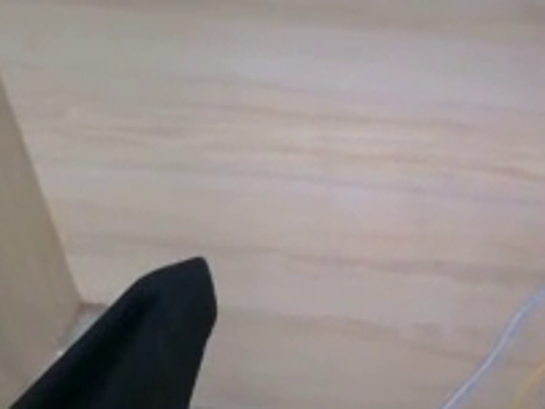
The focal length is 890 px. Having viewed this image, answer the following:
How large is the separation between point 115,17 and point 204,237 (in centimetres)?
27.6

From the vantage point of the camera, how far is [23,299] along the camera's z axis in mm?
1079

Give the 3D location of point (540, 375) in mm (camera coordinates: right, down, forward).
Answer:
(342, 218, 1126)

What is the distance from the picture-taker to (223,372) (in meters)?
1.265

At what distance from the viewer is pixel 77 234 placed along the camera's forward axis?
115.8cm

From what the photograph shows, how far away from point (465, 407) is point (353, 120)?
46.7 centimetres

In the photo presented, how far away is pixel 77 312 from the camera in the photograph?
1.216 meters

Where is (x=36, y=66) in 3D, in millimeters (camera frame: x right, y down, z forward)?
(-223, -133, 1014)

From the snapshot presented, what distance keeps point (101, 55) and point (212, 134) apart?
5.00 inches

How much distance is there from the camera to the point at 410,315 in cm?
111.3

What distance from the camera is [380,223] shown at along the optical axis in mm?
1034

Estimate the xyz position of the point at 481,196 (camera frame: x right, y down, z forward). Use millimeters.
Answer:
(224, -11, 972)

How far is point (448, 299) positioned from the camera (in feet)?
3.543

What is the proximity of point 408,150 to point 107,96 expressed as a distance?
0.310 metres

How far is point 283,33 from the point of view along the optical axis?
91.4cm

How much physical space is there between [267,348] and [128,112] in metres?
0.364

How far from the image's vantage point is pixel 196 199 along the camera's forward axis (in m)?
1.077

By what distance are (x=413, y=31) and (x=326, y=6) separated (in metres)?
0.082
